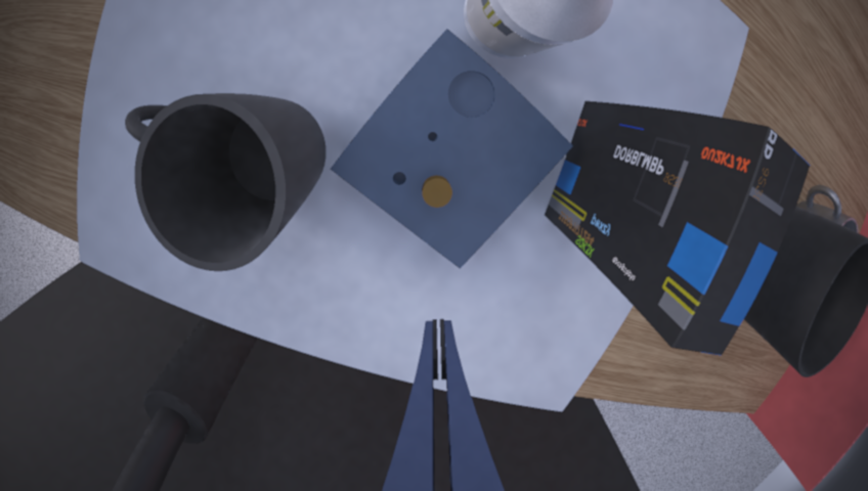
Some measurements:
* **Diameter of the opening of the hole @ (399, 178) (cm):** 0.9
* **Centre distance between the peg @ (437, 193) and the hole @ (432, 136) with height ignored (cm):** 3.4
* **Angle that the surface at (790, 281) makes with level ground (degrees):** 88
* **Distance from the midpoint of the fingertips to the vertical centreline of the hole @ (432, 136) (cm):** 5.2
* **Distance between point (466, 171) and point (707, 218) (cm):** 15.0
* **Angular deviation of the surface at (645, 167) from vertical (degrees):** 0
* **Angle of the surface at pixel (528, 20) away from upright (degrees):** 35
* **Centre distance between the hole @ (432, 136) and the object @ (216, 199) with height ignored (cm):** 11.6
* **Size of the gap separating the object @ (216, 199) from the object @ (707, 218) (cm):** 16.7
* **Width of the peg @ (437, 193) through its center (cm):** 1.9
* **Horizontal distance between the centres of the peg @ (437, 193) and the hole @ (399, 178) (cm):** 2.5
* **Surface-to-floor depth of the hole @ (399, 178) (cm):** 0.9
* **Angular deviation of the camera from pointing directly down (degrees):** 22
